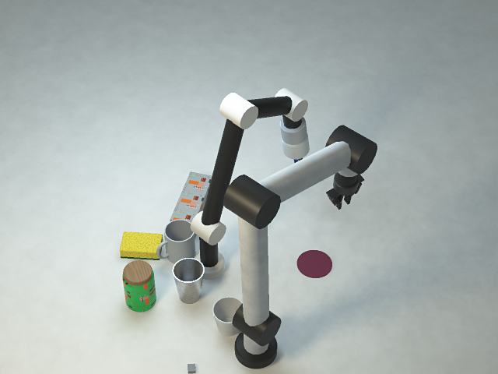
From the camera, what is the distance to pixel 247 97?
3.17m

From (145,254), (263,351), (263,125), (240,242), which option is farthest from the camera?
(263,125)

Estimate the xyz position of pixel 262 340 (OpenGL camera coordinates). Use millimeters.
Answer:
(34, -381, -2323)

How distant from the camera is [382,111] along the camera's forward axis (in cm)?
312.6

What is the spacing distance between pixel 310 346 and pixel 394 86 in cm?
112.6

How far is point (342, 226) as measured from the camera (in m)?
2.77

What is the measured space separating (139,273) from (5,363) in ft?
1.37

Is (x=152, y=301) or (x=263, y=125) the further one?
(x=263, y=125)

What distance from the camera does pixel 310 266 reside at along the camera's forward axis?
104.42 inches

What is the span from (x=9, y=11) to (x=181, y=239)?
134.0cm

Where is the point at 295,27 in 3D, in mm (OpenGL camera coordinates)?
(172, 590, -3450)

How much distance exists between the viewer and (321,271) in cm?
263.9

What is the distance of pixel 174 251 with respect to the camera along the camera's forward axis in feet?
8.58

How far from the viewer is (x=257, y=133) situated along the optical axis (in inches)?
119.84

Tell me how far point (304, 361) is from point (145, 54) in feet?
4.56

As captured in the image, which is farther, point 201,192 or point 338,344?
point 201,192

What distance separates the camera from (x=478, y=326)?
2.52 metres
